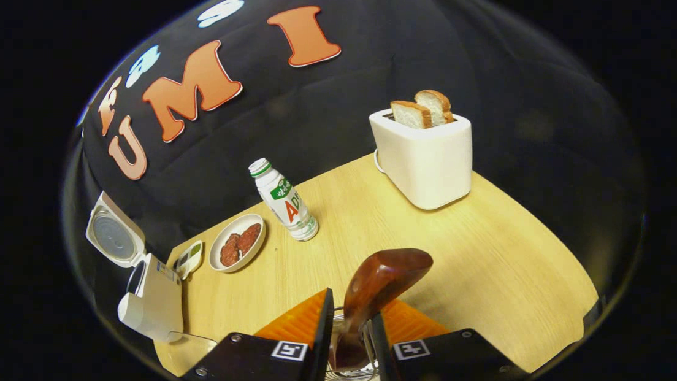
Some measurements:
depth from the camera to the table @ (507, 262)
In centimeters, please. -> 18.1 centimetres.
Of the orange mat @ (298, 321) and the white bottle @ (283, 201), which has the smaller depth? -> The orange mat.
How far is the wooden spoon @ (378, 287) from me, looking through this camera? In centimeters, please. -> 7.9 centimetres.
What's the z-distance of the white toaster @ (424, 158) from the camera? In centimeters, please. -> 25.6 centimetres.
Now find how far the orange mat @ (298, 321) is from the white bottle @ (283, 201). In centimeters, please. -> 26.4 centimetres.
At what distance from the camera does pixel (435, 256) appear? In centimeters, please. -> 24.9 centimetres.
